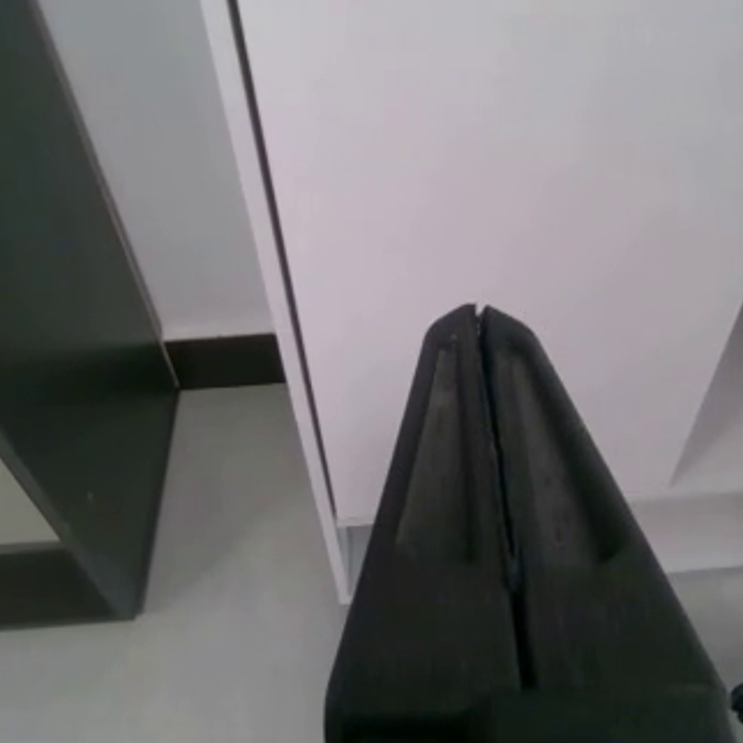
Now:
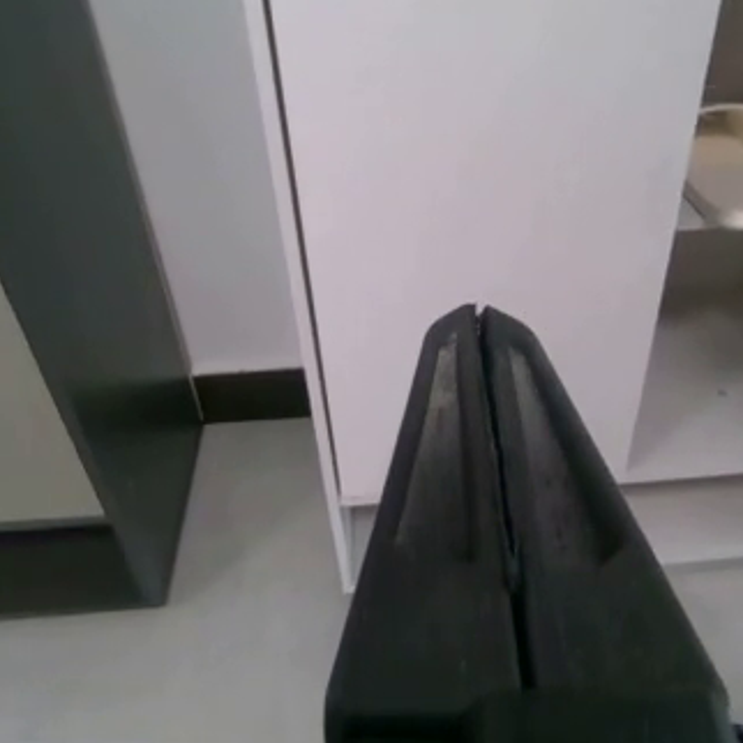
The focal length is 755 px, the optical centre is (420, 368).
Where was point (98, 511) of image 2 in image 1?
[44, 531]
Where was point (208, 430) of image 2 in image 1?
[185, 398]
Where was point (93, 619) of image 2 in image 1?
[62, 630]
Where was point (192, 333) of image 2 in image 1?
[161, 297]
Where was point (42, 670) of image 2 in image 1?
[7, 691]
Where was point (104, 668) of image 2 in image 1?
[76, 689]
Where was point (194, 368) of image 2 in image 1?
[166, 333]
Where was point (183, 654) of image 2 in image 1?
[163, 673]
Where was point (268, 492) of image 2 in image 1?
[255, 475]
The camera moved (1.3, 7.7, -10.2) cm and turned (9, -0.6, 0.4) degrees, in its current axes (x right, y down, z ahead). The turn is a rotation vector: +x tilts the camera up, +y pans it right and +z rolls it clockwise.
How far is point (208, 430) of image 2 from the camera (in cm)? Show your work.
Match in image 1: (185, 398)
Lens distortion: small
Without the rotation = (185, 398) rotated by (-9, 0.6, -0.4) degrees = (190, 520)
Disparity in y = 520 − 430 = 90 px
Pixels from centre = 520 − 368 = 152 px
Depth = (focal length × move down − pixels from centre × move ahead) ÷ disparity = (755 × 7.7 − 152 × (-10.2)) ÷ 90 = (5813.5 − (-1550.4)) ÷ 90 = 7363.9 ÷ 90 = 81.8 cm
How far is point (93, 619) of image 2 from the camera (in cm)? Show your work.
Match in image 1: (62, 630)
Lens distortion: small
Without the rotation = (62, 630) rotated by (-9, 0.6, -0.4) degrees = (49, 773)
Disparity in y = 773 − 619 = 154 px
Pixels from centre = 773 − 368 = 405 px
Depth = (focal length × move down − pixels from centre × move ahead) ÷ disparity = (755 × 7.7 − 405 × (-10.2)) ÷ 154 = (5813.5 − (-4131)) ÷ 154 = 9944.5 ÷ 154 = 64.6 cm
